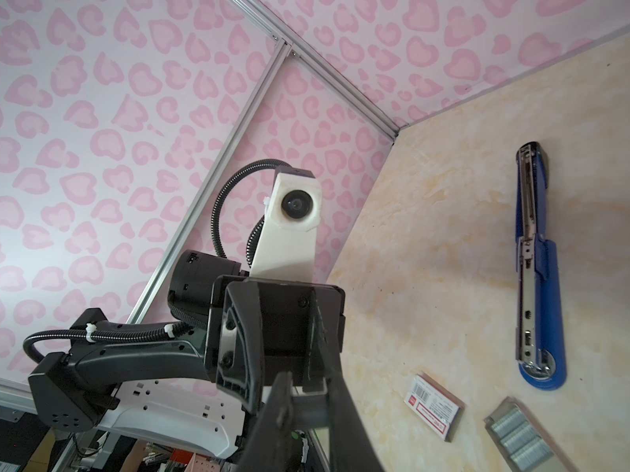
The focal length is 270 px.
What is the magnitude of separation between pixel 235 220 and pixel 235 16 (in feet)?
1.621

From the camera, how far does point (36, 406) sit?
0.299 metres

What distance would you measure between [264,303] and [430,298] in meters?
0.325

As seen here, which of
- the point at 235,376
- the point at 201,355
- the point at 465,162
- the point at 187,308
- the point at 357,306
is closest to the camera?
the point at 235,376

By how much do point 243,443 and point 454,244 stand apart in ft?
1.457

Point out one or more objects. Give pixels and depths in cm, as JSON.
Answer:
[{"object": "blue stapler", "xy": [541, 266], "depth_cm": 29.6}]

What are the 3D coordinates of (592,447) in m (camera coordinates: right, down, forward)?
(0.227, 0.162, 0.221)

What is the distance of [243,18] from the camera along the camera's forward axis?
686mm

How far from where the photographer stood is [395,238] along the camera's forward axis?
0.571 metres

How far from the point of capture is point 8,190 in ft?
1.849

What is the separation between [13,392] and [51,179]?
0.459 metres

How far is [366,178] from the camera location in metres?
0.857

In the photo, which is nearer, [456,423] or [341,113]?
[456,423]

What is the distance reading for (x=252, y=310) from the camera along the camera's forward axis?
0.152 metres

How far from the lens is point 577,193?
31.9 cm

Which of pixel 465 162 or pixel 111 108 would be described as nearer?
pixel 465 162

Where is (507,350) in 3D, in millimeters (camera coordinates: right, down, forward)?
(216, 121, 303)

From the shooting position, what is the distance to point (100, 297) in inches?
25.40
